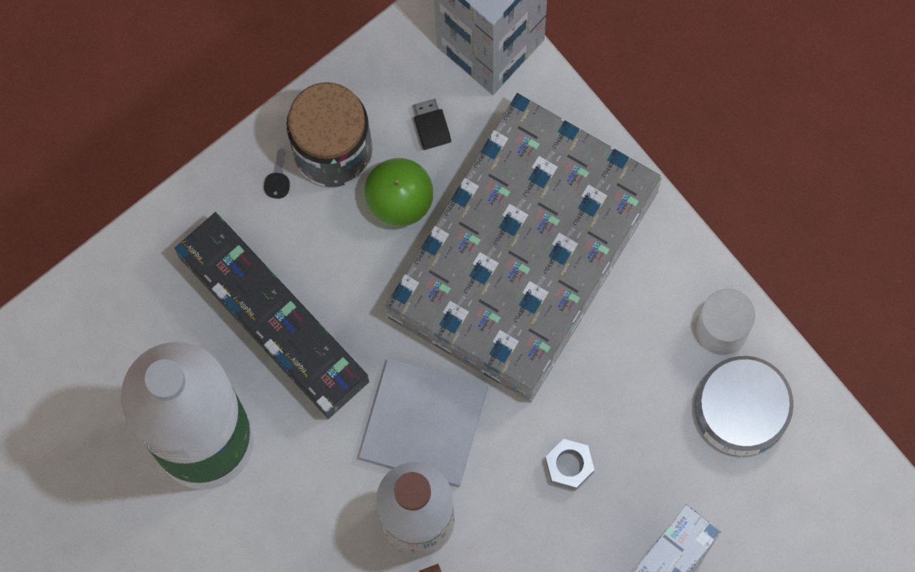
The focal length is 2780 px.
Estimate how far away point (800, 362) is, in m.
2.48
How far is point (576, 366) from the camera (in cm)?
248.2
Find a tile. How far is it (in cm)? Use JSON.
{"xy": [423, 420], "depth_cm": 246.4}
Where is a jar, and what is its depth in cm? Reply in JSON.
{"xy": [329, 134], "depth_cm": 241.8}
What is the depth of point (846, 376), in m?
3.33
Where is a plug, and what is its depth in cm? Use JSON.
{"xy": [431, 124], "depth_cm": 252.0}
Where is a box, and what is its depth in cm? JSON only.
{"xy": [523, 247], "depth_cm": 244.2}
